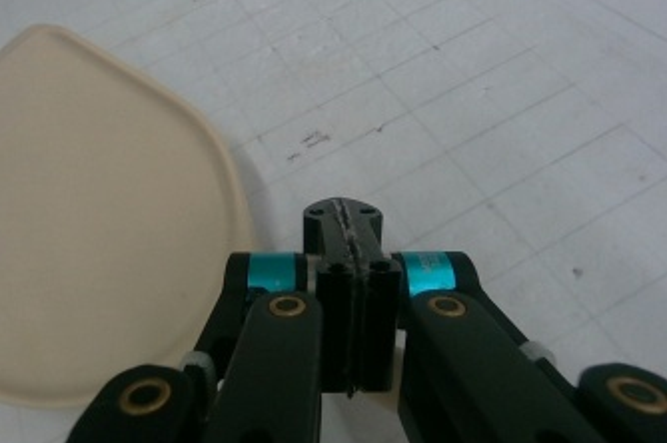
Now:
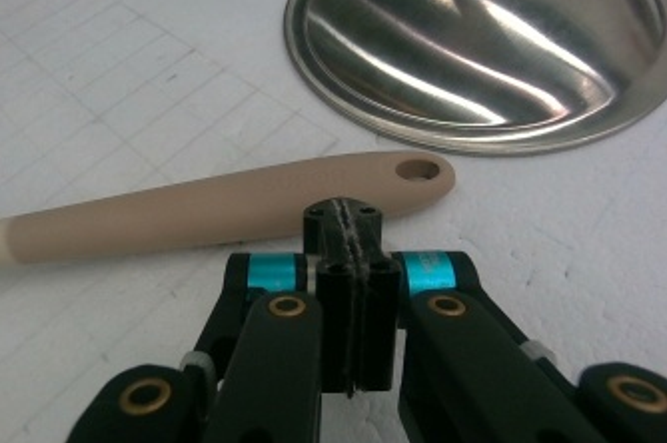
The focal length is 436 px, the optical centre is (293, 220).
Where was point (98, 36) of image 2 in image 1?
[608, 195]
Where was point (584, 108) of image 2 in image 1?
out of view
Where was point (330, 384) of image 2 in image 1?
on the gripper
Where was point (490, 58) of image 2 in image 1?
out of view
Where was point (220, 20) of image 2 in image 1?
out of view
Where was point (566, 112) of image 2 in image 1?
out of view
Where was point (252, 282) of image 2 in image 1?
on the gripper
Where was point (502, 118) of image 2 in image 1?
out of view
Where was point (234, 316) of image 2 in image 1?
on the gripper
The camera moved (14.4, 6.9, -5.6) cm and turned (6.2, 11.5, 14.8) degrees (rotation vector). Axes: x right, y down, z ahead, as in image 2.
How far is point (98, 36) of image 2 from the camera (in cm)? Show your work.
Match in image 1: (608, 195)
Lens distortion: small
Corrected for the turn = (608, 195) rotated by (-6.2, -11.5, -14.8) degrees = (480, 182)
Disparity in x = 480 - 98 = 382 px
Pixels from centre = 480 - 293 = 187 px
Depth = (focal length * move right - pixels from centre * move ahead) / disparity = (436 * 14.4 - 187 * (-5.6)) / 382 = (6278.4 - (-1047.2)) / 382 = 7325.6 / 382 = 19.2 cm
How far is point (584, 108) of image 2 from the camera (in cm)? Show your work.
Match in image 1: out of view, so can't triangulate
Estimated depth ≈ 13.2 cm
